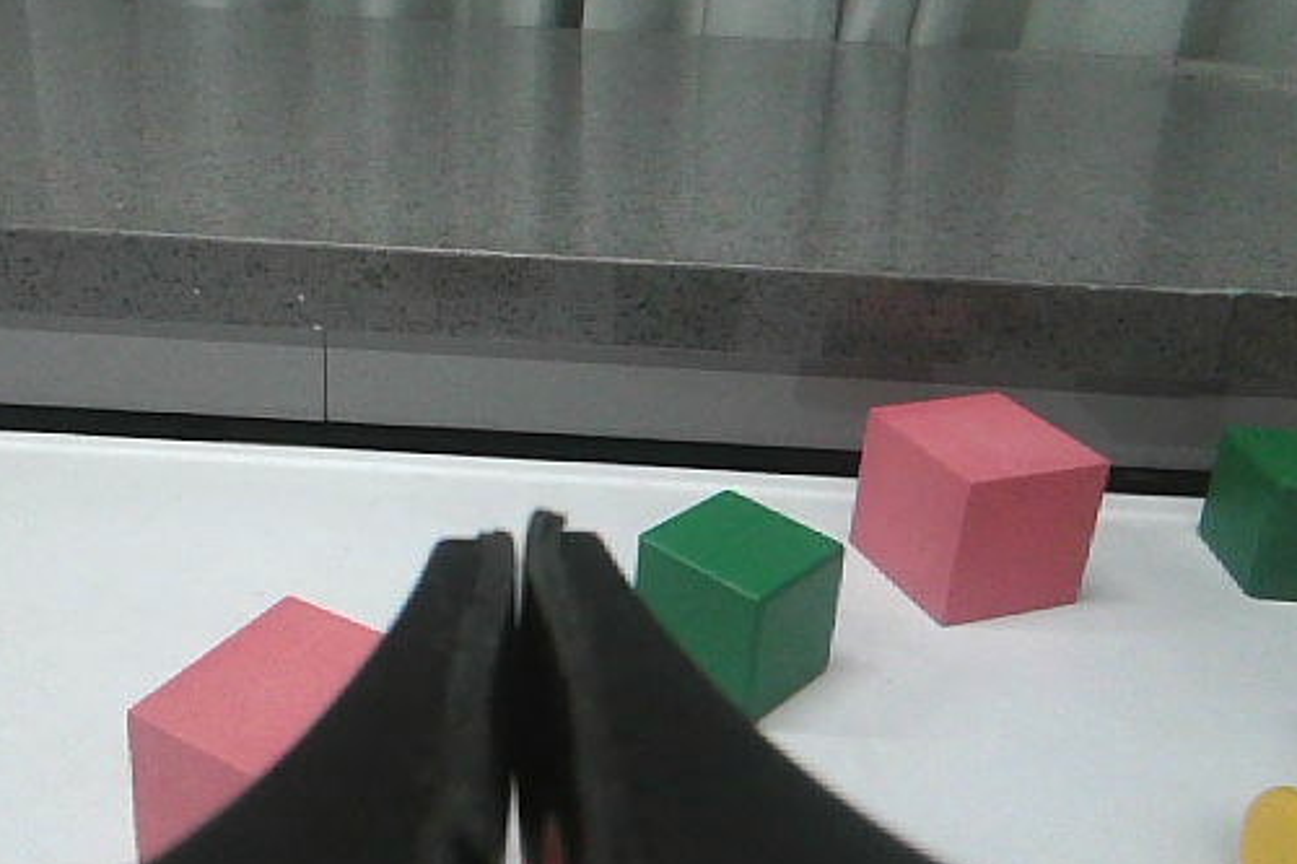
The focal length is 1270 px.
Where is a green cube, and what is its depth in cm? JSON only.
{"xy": [737, 595], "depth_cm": 39.0}
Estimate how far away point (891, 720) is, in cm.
41.3
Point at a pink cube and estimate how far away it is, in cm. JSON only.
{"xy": [268, 730], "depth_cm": 30.3}
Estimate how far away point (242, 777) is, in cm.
29.1
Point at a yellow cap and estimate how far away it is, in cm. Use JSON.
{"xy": [1293, 860], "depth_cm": 33.1}
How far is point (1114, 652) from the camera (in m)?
0.451
